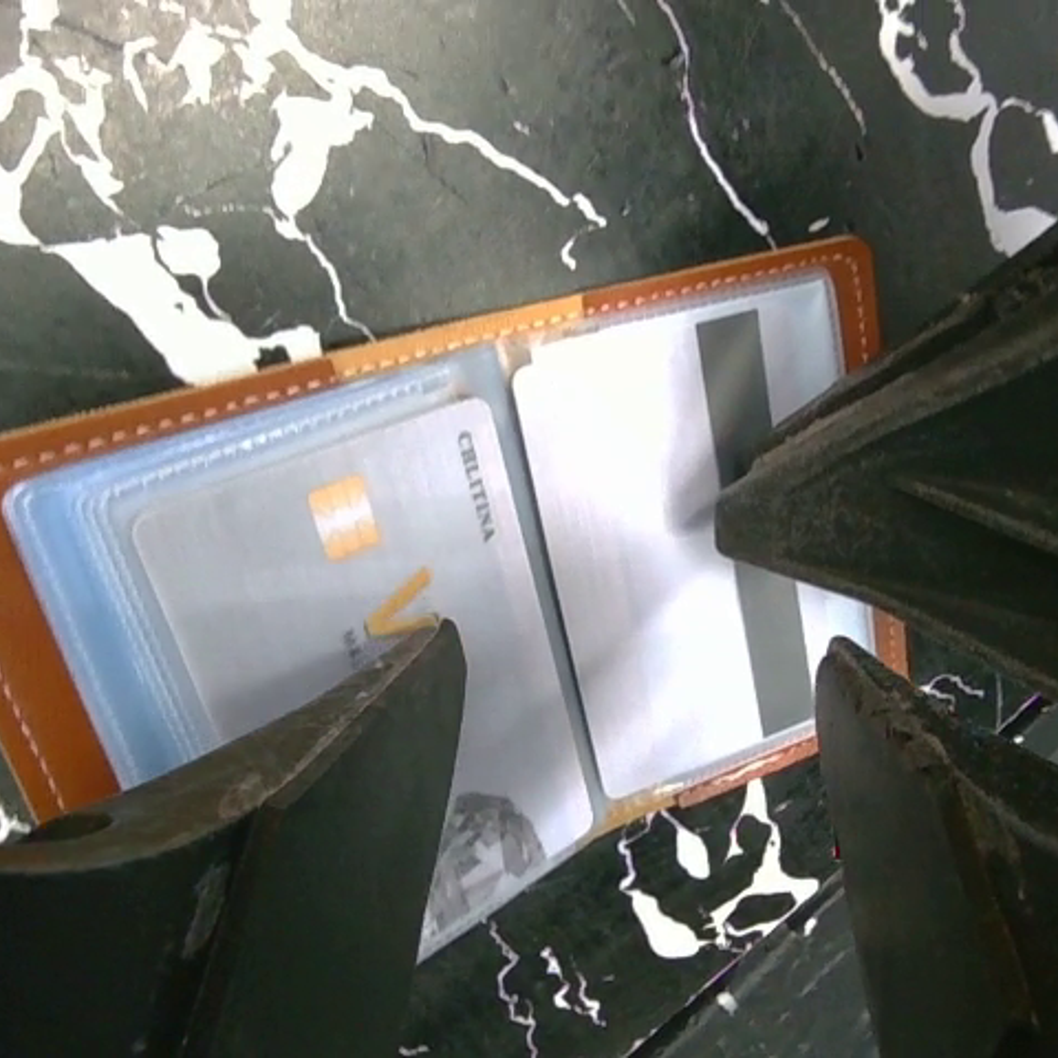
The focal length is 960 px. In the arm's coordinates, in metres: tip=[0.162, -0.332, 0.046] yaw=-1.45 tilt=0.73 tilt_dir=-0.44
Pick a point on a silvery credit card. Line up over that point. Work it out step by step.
Silvery credit card: at (355, 541)
Going straight down, the gripper lands at: (571, 601)
Error right in the image ~ -0.036 m
Error up in the image ~ 0.016 m
Image right, in the arm's axes = (cos(yaw), sin(yaw)) = (cos(-1.45), sin(-1.45)) = (0.121, -0.993)
Image up, in the arm's axes = (-sin(yaw), cos(yaw)) = (0.993, 0.121)
Move = error right * image right + error up * image up = -0.036 * (0.121, -0.993) + 0.016 * (0.993, 0.121) = (0.012, 0.038) m
New position = tip + move = (0.162, -0.332) + (0.012, 0.038) = (0.174, -0.294) m
Distance to move = sqrt(0.012**2 + 0.038**2) = 0.040 m
Lined up to begin with (within 0.02 m)? 0.040 >= 0.02, so no
